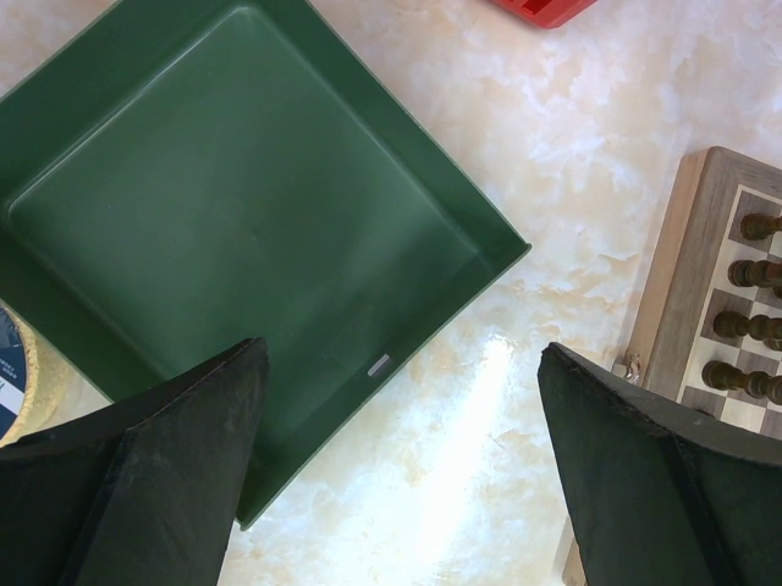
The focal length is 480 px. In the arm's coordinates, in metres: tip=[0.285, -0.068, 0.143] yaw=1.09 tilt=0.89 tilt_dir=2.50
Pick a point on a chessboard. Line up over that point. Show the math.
Chessboard: at (721, 186)
Going straight down, the gripper lands at: (358, 327)
Offset right in the image ~ 0.215 m
Offset up in the image ~ 0.084 m
Image right, in the arm's axes = (cos(yaw), sin(yaw)) = (cos(1.09), sin(1.09)) = (0.462, 0.887)
Image up, in the arm's axes = (-sin(yaw), cos(yaw)) = (-0.887, 0.462)
Move = offset right * image right + offset up * image up = 0.215 * (0.462, 0.887) + 0.084 * (-0.887, 0.462) = (0.025, 0.230) m
Target = tip + move = (0.285, -0.068) + (0.025, 0.230) = (0.310, 0.162) m
Length of the move = sqrt(0.025**2 + 0.230**2) = 0.231 m
Lined up before the move (within 0.02 m)? 0.231 >= 0.02, so no
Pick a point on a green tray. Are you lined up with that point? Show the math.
Green tray: at (215, 183)
Going straight down, the gripper lands at: (358, 327)
Offset right in the image ~ -0.078 m
Offset up in the image ~ 0.080 m
Image right, in the arm's axes = (cos(yaw), sin(yaw)) = (cos(1.09), sin(1.09)) = (0.462, 0.887)
Image up, in the arm's axes = (-sin(yaw), cos(yaw)) = (-0.887, 0.462)
Move = offset right * image right + offset up * image up = -0.078 * (0.462, 0.887) + 0.080 * (-0.887, 0.462) = (-0.107, -0.032) m
Target = tip + move = (0.285, -0.068) + (-0.107, -0.032) = (0.178, -0.100) m
Length of the move = sqrt((-0.107)**2 + (-0.032)**2) = 0.112 m
Lined up (within 0.02 m)? 0.112 >= 0.02, so no
